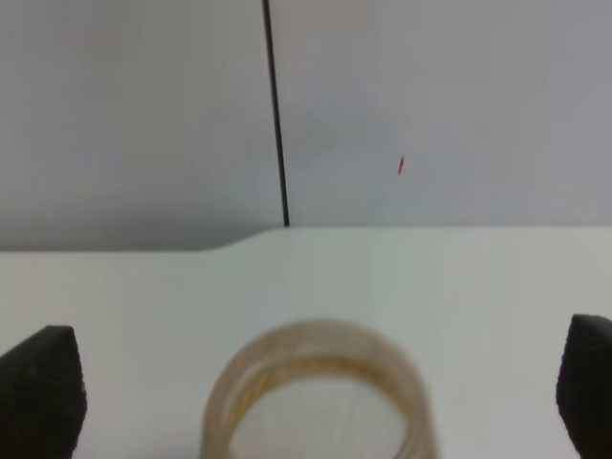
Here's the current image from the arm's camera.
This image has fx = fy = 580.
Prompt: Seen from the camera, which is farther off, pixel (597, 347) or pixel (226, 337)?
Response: pixel (226, 337)

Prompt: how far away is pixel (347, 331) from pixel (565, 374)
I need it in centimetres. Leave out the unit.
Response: 20.2

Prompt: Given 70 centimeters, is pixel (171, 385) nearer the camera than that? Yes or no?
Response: yes

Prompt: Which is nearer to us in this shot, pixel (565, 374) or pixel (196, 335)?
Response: pixel (565, 374)

